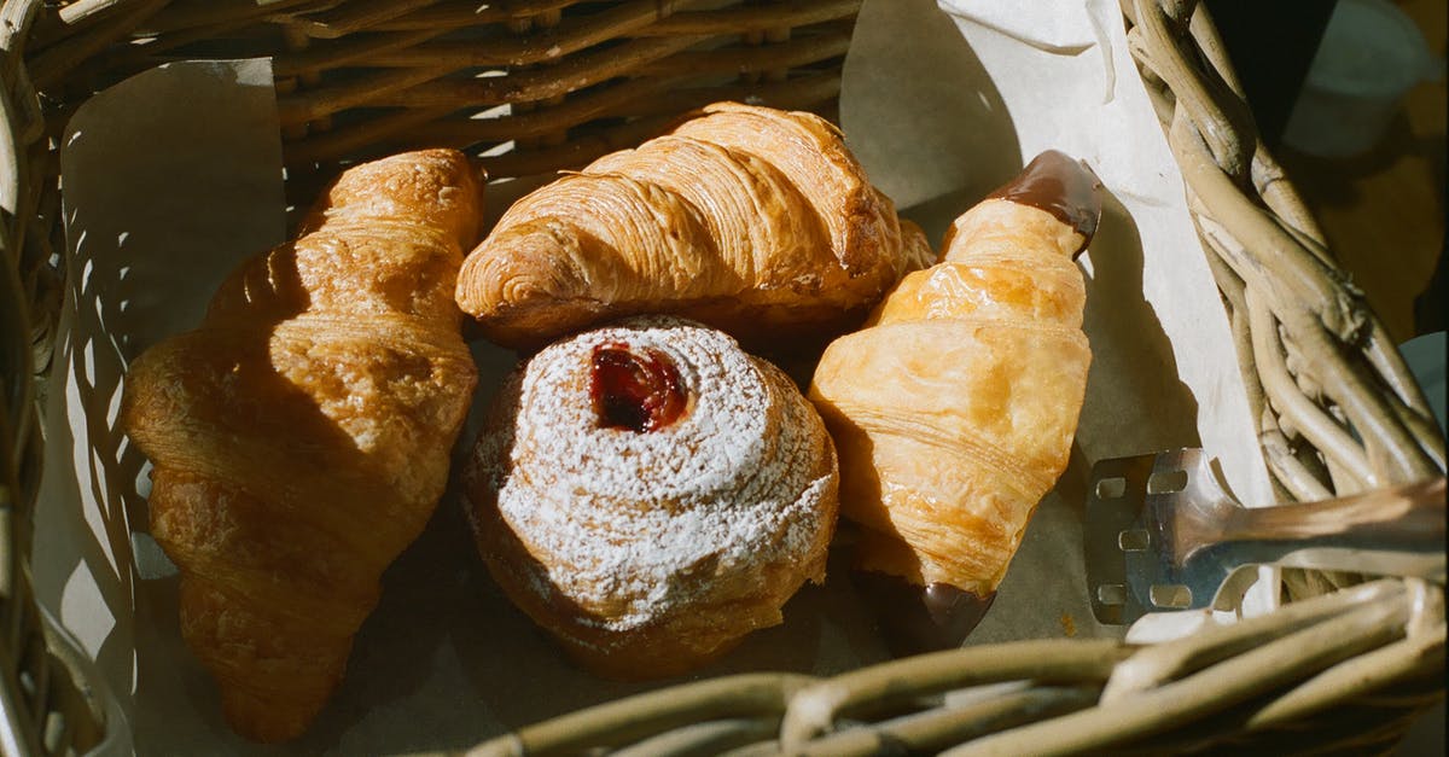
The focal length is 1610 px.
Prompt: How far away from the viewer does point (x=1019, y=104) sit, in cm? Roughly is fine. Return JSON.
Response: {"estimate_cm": 51}

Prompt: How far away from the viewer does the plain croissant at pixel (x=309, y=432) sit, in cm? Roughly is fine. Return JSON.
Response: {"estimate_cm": 40}

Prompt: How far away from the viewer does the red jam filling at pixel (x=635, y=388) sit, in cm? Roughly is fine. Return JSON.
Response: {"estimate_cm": 42}

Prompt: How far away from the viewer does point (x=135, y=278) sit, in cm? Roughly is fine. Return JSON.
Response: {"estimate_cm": 46}

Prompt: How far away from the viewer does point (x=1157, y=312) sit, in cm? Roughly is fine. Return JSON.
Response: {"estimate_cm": 46}

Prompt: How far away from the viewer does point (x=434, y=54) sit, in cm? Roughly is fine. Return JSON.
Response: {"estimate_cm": 47}

